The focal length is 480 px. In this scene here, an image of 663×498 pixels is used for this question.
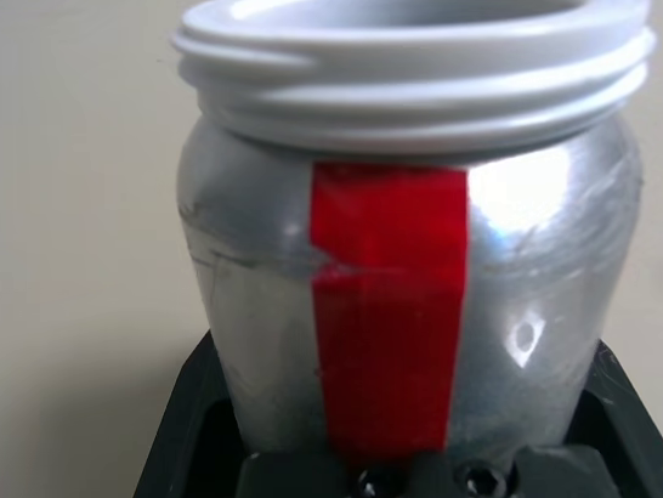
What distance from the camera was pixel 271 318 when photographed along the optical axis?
0.061 m

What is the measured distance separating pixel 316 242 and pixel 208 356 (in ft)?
0.150

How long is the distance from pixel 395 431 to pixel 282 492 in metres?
0.017

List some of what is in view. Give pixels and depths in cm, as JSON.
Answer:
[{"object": "bottle", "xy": [409, 284], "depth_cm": 5.4}]

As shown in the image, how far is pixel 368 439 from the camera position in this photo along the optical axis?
66 millimetres

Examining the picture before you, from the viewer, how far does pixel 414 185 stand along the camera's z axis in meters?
0.053

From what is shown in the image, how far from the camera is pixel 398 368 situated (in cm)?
6.0

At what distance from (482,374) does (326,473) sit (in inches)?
0.94

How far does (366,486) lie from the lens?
61 millimetres

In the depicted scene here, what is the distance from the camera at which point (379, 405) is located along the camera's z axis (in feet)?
0.206

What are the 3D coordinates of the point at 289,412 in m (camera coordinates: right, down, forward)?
(-0.006, 0.023, 0.068)

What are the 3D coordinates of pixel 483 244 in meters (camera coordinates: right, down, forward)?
(0.017, 0.000, 0.053)

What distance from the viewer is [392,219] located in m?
0.053

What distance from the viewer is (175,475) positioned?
0.071 metres
